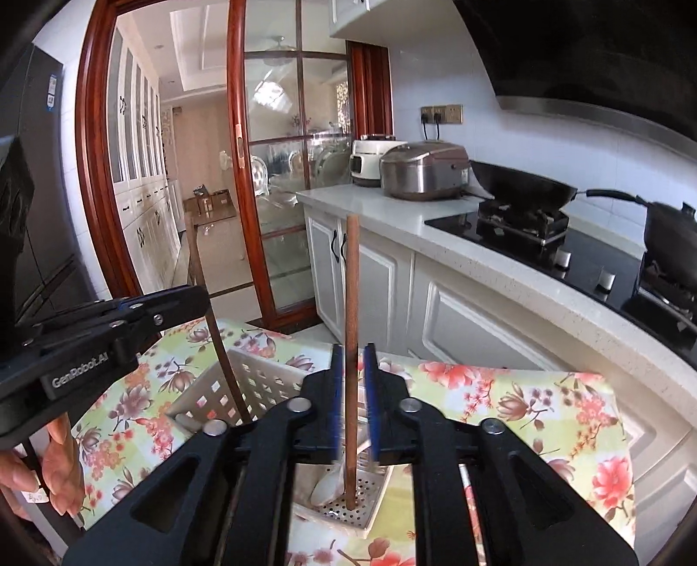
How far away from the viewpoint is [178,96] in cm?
294.7

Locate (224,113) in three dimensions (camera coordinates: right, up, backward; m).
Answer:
(-2.599, 3.576, -4.234)

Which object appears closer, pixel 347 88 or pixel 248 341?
pixel 248 341

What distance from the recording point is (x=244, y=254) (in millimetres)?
2748

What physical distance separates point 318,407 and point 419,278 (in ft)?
1.964

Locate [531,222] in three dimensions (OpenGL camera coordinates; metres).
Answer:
(0.439, 0.158, -0.534)

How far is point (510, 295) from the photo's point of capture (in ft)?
1.306

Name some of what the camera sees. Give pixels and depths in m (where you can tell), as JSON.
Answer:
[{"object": "white lattice basket", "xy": [243, 386]}, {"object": "floral tablecloth", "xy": [545, 414], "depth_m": 0.256}, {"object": "upright chopstick", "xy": [351, 282]}, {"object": "white spoon", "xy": [328, 483]}]

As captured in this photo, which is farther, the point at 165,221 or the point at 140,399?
the point at 165,221

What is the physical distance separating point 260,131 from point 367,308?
0.999 metres

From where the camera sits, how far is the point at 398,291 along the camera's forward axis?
2.461ft

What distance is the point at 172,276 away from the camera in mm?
2324

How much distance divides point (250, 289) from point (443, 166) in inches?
68.81

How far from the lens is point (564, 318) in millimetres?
311

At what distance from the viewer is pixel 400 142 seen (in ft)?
3.504

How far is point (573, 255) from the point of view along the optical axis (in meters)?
0.444

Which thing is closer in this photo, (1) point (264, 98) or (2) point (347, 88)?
(1) point (264, 98)

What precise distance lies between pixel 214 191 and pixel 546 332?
5.911m
